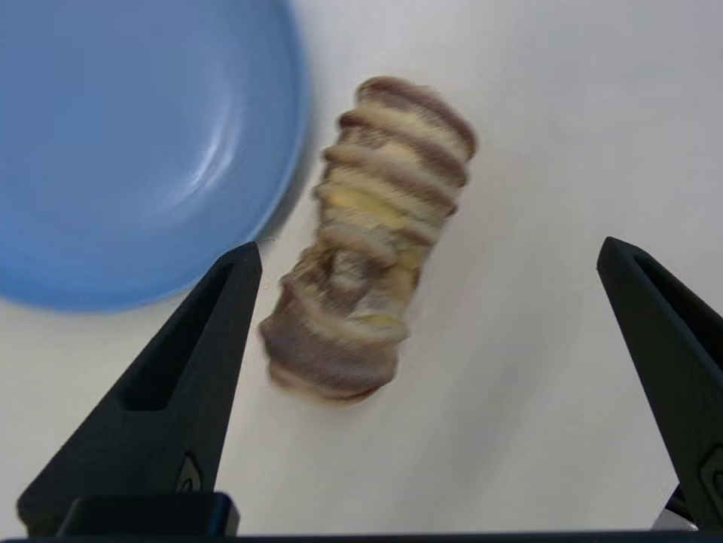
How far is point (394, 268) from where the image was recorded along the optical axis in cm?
20.8

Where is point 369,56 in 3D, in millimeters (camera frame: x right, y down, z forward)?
(4, -105, 238)

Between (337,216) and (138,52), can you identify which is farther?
(138,52)

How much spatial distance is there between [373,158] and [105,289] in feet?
0.46

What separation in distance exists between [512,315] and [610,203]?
78mm

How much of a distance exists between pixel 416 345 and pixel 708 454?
0.18 metres

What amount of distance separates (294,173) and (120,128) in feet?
0.27

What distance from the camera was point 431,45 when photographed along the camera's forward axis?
0.24 m

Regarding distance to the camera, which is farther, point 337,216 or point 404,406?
point 404,406

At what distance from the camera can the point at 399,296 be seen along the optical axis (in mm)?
212

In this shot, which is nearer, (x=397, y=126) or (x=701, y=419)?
(x=701, y=419)

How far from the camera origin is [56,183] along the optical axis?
24.0 centimetres

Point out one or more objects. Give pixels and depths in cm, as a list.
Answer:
- bread [370, 241]: 20.2 cm
- plate [99, 151]: 23.9 cm

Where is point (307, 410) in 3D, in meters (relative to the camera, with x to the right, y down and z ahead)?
(-0.028, 0.073, 0.257)

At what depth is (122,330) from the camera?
25.3cm

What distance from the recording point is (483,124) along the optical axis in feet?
0.79

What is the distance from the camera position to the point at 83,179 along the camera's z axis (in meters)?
0.24

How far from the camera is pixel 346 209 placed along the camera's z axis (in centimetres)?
20.4
